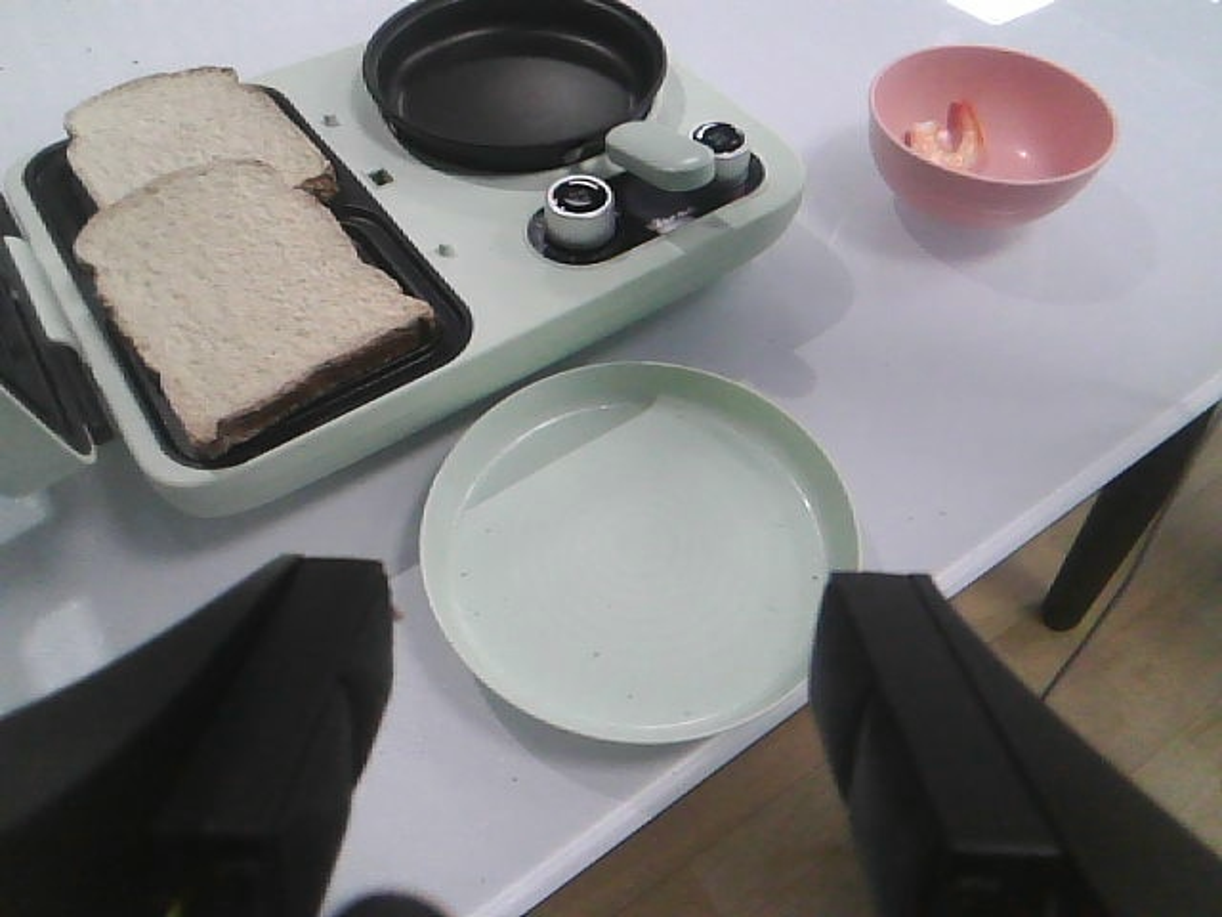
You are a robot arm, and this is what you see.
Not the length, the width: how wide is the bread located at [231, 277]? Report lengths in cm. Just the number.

9.9

